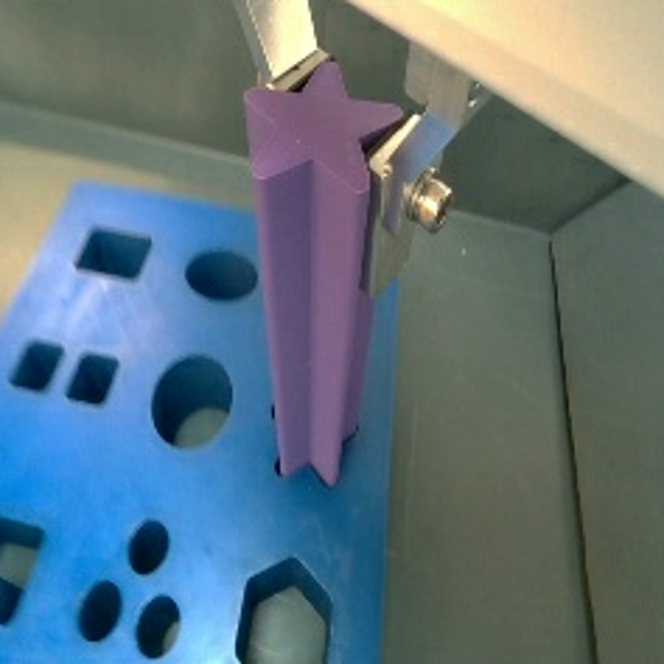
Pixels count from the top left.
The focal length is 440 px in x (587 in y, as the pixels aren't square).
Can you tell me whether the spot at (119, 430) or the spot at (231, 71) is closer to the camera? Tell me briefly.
the spot at (119, 430)
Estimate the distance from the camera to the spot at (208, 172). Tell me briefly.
Close to 38.1 cm.
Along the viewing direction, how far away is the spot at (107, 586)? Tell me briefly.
About 19.7 cm.
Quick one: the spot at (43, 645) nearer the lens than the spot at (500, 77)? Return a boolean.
False
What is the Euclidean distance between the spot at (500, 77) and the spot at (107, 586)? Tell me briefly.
Estimated: 21.6 cm.
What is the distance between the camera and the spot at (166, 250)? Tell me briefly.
Around 27.8 cm.
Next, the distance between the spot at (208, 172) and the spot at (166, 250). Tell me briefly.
12.3 cm
